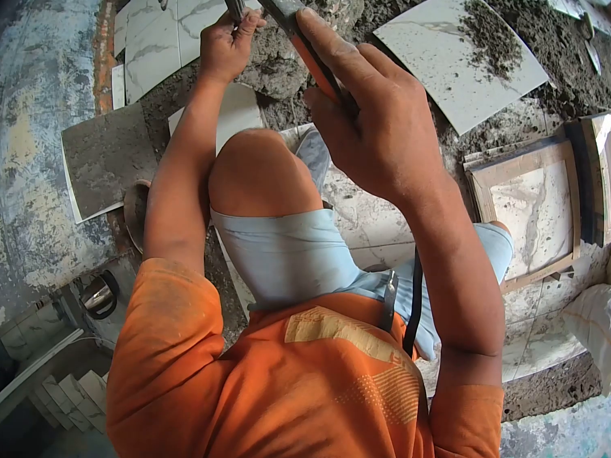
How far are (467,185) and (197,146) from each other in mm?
673

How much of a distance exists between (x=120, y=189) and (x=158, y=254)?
85.4 cm

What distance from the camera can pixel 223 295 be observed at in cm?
106.7

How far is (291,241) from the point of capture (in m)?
0.32

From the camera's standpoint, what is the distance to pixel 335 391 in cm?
21.5

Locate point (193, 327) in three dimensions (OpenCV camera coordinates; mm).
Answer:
(-120, 104, 232)

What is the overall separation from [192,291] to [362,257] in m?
0.60

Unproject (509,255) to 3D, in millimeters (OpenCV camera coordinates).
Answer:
(489, 62, 451)

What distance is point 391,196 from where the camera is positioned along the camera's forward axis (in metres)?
0.18

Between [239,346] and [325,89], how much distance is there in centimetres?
30.7

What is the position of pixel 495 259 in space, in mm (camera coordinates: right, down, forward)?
(422, 68, 435)

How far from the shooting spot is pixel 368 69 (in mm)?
125

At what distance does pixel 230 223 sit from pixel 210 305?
102 millimetres

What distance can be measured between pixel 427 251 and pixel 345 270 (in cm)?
26.0

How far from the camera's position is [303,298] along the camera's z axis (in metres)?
0.40

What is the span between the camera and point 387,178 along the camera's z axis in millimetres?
162

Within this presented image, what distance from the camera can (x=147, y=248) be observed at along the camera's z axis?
0.899 feet

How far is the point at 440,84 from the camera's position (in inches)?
20.54
